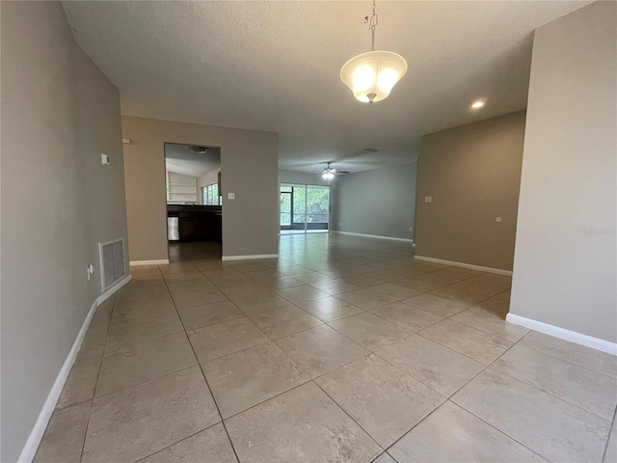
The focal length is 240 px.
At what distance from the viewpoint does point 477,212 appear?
14.0 feet

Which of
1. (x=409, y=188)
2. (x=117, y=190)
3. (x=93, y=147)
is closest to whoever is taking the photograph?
(x=93, y=147)

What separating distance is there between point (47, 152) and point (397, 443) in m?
2.39

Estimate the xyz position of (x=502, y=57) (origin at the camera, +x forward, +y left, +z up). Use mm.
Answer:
(2402, -1914, 1715)

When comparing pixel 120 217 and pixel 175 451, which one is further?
pixel 120 217

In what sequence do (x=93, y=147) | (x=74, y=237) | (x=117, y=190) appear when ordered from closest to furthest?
(x=74, y=237) < (x=93, y=147) < (x=117, y=190)

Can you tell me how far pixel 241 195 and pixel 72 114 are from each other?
2847 millimetres

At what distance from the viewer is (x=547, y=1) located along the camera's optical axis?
1.76 metres

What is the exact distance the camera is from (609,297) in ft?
5.83

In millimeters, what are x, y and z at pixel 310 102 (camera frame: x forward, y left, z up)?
(3459, -34, 1826)

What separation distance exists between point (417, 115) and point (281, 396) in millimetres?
4199

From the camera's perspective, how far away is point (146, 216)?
4.16 meters

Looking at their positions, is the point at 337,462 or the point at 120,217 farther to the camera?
the point at 120,217

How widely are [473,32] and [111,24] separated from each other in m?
3.02

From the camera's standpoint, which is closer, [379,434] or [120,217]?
[379,434]

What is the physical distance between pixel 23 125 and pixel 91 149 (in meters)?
1.52

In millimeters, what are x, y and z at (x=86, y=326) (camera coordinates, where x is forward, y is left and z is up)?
(2039, 1859, -794)

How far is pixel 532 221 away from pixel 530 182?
1.08 feet

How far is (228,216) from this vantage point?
4.69m

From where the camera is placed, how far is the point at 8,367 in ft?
2.98

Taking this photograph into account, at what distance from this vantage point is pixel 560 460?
997 mm

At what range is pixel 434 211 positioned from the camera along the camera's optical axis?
4.91 m

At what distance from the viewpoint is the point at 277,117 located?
4008 millimetres
